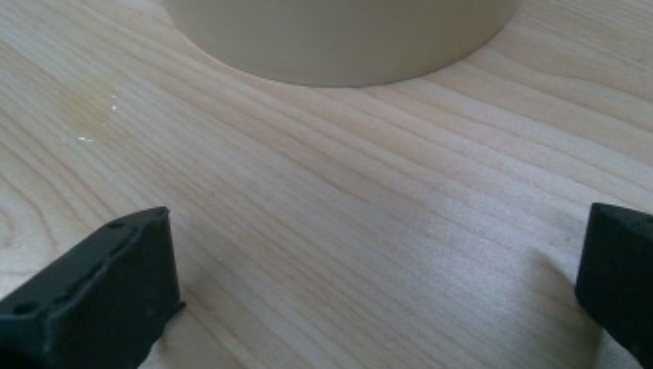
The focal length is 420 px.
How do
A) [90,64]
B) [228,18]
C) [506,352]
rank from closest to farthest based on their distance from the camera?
[506,352] → [228,18] → [90,64]

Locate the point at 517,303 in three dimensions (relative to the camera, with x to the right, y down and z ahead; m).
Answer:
(0.044, 0.027, 0.094)

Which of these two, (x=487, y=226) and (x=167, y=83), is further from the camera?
(x=167, y=83)

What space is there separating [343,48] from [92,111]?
0.07 m

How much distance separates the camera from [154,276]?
0.07 meters

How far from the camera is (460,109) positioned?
0.393 feet

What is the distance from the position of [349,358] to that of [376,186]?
1.69 inches

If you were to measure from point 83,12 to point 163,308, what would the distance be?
11.7cm

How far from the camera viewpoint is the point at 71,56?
13.4 centimetres

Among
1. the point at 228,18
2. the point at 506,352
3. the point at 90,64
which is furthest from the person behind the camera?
the point at 90,64

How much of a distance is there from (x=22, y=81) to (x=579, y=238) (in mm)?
164

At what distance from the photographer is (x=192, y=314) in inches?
3.76

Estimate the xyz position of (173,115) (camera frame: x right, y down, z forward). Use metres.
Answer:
(-0.044, -0.020, 0.122)

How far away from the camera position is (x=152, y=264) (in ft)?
0.24

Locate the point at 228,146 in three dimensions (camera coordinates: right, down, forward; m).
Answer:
(-0.027, -0.011, 0.116)

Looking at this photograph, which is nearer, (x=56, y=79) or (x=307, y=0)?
(x=307, y=0)

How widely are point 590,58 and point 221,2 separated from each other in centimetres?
11.2

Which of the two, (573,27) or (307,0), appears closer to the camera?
(307,0)

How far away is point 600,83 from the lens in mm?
123

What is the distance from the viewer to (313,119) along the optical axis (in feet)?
0.39

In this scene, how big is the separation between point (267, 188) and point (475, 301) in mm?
58

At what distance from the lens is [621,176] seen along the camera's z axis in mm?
108

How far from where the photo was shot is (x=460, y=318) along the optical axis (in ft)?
0.30
